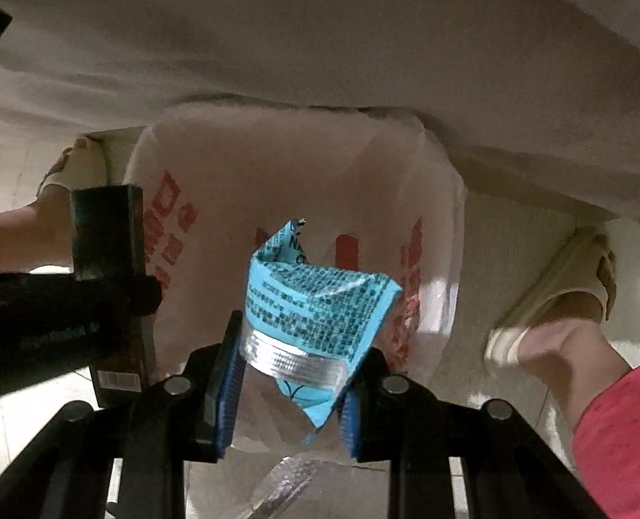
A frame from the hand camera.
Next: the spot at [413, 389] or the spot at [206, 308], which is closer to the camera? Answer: the spot at [413, 389]
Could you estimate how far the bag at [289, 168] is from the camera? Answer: 11.4 inches
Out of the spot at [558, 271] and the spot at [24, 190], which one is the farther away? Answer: the spot at [24, 190]
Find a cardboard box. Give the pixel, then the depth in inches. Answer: I don't see the cardboard box anywhere in the frame.
